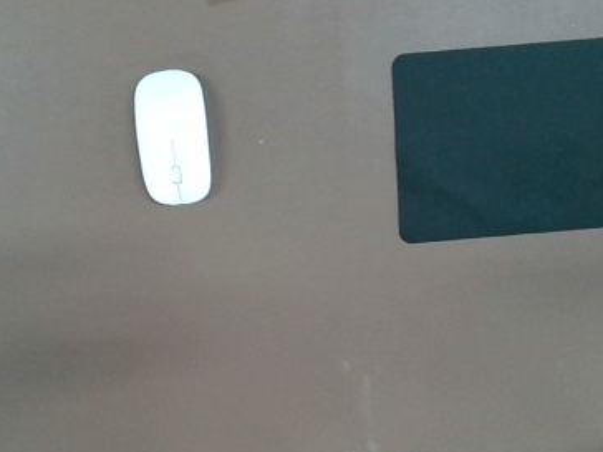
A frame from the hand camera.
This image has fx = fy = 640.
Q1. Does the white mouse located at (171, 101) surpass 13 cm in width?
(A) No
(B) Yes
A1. (A)

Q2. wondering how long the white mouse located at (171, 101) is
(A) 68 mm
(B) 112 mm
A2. (B)

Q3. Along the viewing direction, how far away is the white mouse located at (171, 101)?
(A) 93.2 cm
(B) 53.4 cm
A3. (B)

